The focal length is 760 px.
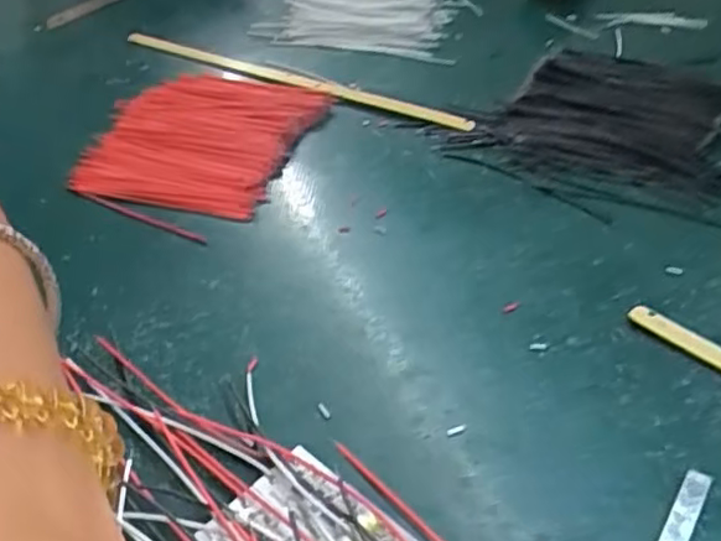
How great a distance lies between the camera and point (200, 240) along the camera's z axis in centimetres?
29.0

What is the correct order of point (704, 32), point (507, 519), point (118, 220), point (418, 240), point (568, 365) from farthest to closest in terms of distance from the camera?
point (704, 32) > point (118, 220) > point (418, 240) > point (568, 365) > point (507, 519)

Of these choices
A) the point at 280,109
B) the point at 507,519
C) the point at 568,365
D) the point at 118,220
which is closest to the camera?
the point at 507,519

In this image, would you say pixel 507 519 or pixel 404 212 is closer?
pixel 507 519

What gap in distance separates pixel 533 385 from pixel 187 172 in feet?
0.575

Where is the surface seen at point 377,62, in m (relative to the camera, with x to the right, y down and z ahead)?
(0.008, -0.106, 0.388)

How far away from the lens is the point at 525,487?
0.200 metres

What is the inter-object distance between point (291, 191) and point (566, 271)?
11.2 cm

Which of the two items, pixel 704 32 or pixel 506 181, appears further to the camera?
pixel 704 32

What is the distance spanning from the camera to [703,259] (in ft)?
0.862

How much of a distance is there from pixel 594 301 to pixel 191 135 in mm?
191

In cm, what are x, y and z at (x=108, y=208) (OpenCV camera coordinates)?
(-10.6, -2.6, 31.1)

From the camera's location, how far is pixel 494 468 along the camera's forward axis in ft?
0.673

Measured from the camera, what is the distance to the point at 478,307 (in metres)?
0.250

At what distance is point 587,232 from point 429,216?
0.186 feet

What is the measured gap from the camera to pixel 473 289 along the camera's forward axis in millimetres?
256

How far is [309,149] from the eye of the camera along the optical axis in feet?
1.067

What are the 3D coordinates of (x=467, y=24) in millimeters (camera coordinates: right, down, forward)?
(55, -128, 397)

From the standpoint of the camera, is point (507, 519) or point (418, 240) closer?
point (507, 519)

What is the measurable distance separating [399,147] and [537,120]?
0.190 ft

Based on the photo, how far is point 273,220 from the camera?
0.294 m

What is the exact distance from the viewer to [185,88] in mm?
364

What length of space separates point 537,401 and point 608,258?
2.69 inches
